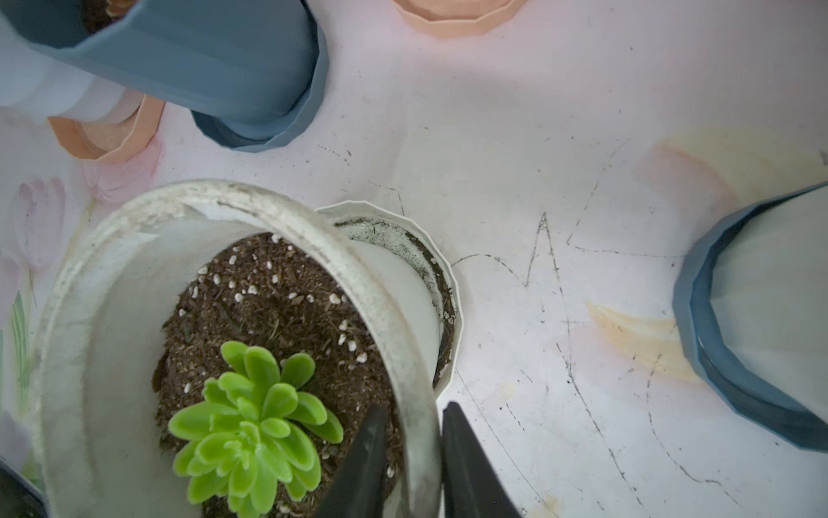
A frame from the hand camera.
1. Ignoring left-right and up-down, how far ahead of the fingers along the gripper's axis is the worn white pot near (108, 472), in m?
0.011
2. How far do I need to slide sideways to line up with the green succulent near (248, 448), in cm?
left 6.1
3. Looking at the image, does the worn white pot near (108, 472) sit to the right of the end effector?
no
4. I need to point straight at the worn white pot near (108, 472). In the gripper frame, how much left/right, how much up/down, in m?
left 0.135; down 0.050
